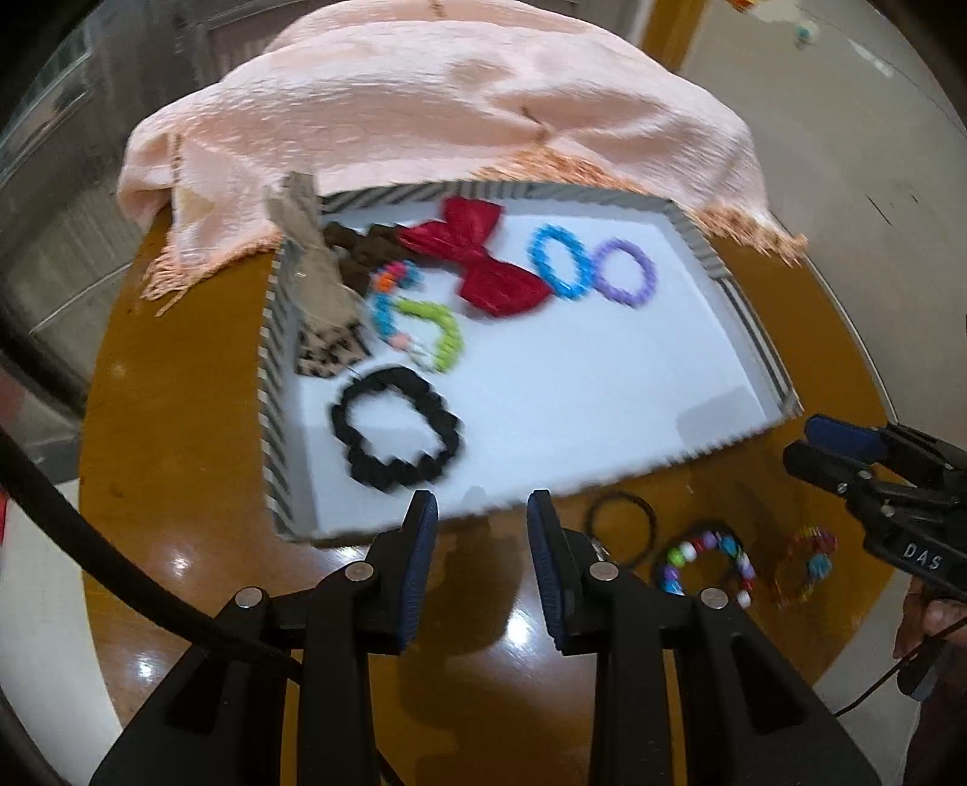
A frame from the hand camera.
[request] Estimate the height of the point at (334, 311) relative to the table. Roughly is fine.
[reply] about 4 centimetres
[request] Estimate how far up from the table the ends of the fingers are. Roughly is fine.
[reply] about 5 centimetres
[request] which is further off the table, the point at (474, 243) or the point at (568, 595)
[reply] the point at (568, 595)
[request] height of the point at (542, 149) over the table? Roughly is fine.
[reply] about 2 centimetres
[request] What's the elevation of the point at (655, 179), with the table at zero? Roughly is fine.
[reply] about 2 centimetres
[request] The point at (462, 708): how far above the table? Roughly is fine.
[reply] about 0 centimetres
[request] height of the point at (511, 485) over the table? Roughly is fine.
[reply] about 0 centimetres
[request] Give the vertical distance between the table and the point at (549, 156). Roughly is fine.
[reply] about 2 centimetres
